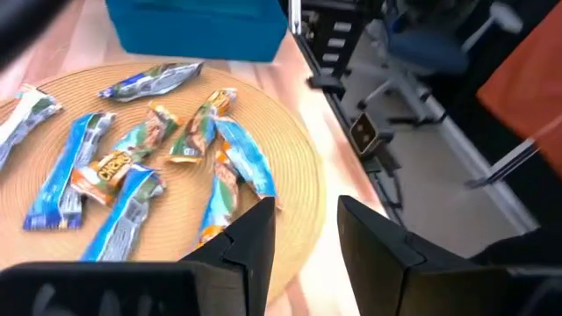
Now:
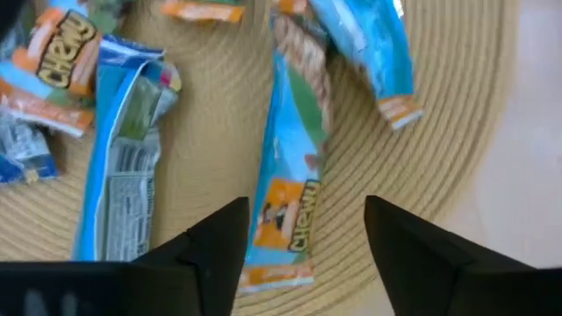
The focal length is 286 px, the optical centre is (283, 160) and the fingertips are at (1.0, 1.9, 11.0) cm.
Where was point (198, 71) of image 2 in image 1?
[174, 184]
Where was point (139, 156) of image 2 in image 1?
[136, 214]
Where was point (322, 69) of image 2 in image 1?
[235, 183]
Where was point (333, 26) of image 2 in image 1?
[240, 169]
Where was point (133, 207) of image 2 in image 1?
[125, 238]
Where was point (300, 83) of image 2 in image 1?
[224, 186]
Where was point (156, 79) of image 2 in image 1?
[156, 179]
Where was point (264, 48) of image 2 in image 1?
[209, 179]
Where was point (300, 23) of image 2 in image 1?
[226, 165]
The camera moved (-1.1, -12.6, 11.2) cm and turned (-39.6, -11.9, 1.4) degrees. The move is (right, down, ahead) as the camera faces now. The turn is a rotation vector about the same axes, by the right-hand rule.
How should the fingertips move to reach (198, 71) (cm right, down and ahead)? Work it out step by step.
Same point in image 1: (174, 184)
Lens distortion: small
Corrected for the turn = (174, 184) rotated by (39.6, 11.9, -1.4) degrees = (223, -31)
Disparity in y = -31 - 71 = -102 px
Pixels from centre = -31 - 160 = -191 px
Depth = (focal length * move down - pixels from centre * move ahead) / disparity = (286 * (-12.6) - (-191) * 11.2) / (-102) = (-3603.6 - (-2139.2)) / (-102) = -1464.4 / (-102) = 14.4 cm
Right of the camera = (x - centre x) * depth / focal length = (198 - 283) * 14.4 / 286 = -4.3 cm
Down from the camera = (y - centre y) * depth / focal length = (71 - 160) * 14.4 / 286 = -4.5 cm
From the fingertips = (right, down, depth) - fingertips = (-4.3, -4.5, 14.4) - (1.0, 1.9, 11.0) = (-5.3, -6.4, 3.4) cm
Between the fingers? no
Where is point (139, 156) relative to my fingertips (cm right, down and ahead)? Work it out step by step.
Same point in image 1: (136, 214)
Lens distortion: small
Corrected for the turn = (136, 214) rotated by (39.6, 11.9, -1.4) degrees = (194, 9)
Disparity in y = 9 - 156 = -147 px
Pixels from centre = 9 - 160 = -151 px
Depth = (focal length * move down - pixels from centre * move ahead) / disparity = (286 * (-12.6) - (-151) * 11.2) / (-147) = (-3603.6 - (-1691.2)) / (-147) = -1912.4 / (-147) = 13.0 cm
Right of the camera = (x - centre x) * depth / focal length = (139 - 283) * 13.0 / 286 = -6.5 cm
Down from the camera = (y - centre y) * depth / focal length = (156 - 160) * 13.0 / 286 = -0.2 cm
From the fingertips = (right, down, depth) - fingertips = (-6.5, -0.2, 13.0) - (1.0, 1.9, 11.0) = (-7.5, -2.1, 2.0) cm
Between the fingers? no
